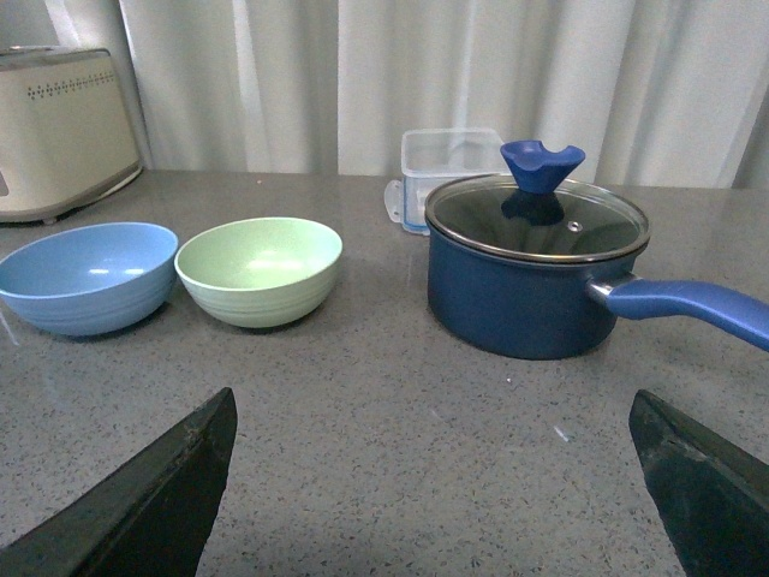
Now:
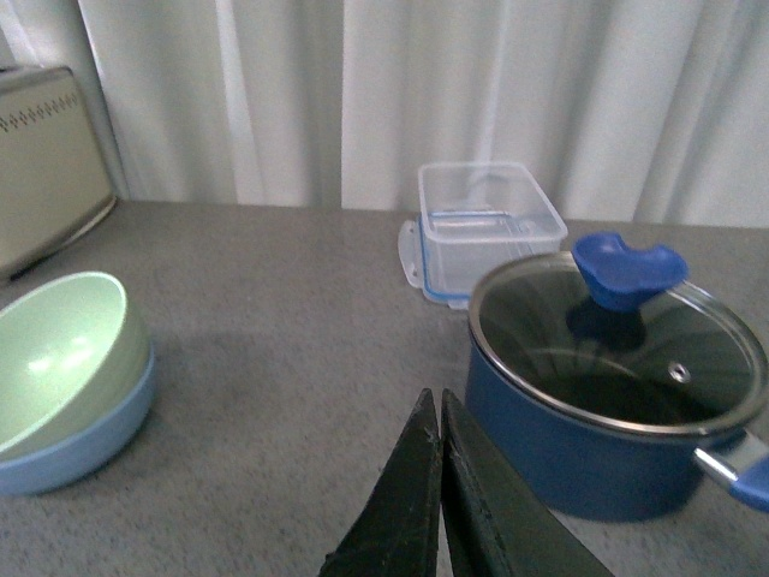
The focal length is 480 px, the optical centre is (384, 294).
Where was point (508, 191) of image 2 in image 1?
[483, 157]
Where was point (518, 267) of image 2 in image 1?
[470, 180]
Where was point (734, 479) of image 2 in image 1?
[608, 293]
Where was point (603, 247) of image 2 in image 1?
[527, 148]
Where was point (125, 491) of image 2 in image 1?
[157, 341]
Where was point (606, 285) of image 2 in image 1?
[523, 167]
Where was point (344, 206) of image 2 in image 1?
[340, 172]
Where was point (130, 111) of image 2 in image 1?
[157, 88]
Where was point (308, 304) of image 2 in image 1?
hidden
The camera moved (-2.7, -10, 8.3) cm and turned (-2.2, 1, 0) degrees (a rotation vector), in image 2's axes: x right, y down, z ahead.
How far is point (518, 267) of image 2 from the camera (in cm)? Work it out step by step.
In image 1: (470, 180)
Lens distortion: small
Without the rotation = (470, 180) rotated by (2.2, -1, 0) degrees = (462, 161)
Parallax in y = 161 - 267 = -106 px
Pixels from centre = 161 - 294 = -133 px
Depth = (focal length * move down - pixels from centre * move ahead) / parallax = (480 * (-10) - (-133) * 8.3) / (-106) = (-4800 - (-1103.9)) / (-106) = -3696.1 / (-106) = 34.9 cm
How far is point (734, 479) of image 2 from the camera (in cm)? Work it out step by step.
In image 1: (608, 293)
Lens distortion: small
Without the rotation = (608, 293) rotated by (2.2, -1, 0) degrees = (598, 275)
Parallax in y = 275 - 479 = -204 px
Pixels from centre = 275 - 294 = -19 px
Depth = (focal length * move down - pixels from centre * move ahead) / parallax = (480 * (-10) - (-19) * 8.3) / (-204) = (-4800 - (-157.7)) / (-204) = -4642.3 / (-204) = 22.8 cm
